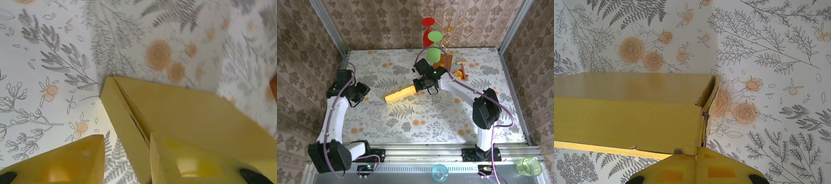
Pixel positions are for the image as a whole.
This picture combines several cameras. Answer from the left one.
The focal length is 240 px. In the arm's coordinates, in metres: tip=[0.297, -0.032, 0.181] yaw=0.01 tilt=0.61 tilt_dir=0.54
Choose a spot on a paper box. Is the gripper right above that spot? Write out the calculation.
Paper box: pixel (195, 119)
Spot straight below the gripper: (39, 71)
Error right in the picture ≈ 0.138 m
Error up in the picture ≈ -0.055 m
Picture right, in the arm's axes = (cos(yaw), sin(yaw)) = (cos(0.01), sin(0.01)) = (1.000, 0.010)
Picture up, in the arm's axes = (-sin(yaw), cos(yaw)) = (-0.010, 1.000)
Move = error right × picture right + error up × picture up = 0.138 × (1.000, 0.010) + (-0.055) × (-0.010, 1.000) = (0.139, -0.054) m
Goal = tip + move = (0.297, -0.032) + (0.139, -0.054) = (0.436, -0.086) m
Length of the move = √(0.139² + (-0.054)²) = 0.149 m
Lined up (within 0.02 m)? 0.149 ≥ 0.02, so no
